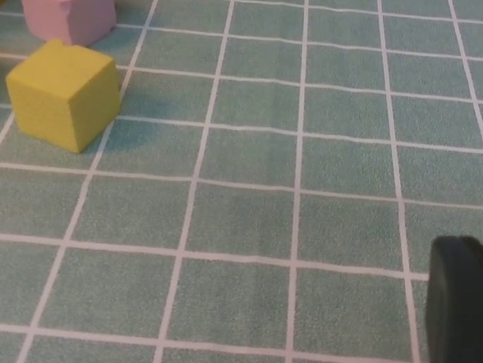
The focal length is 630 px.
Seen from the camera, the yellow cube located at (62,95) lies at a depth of 27.8 centimetres.
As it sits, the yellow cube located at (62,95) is 3.5 centimetres tall.
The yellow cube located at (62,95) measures 5.3 centimetres across.
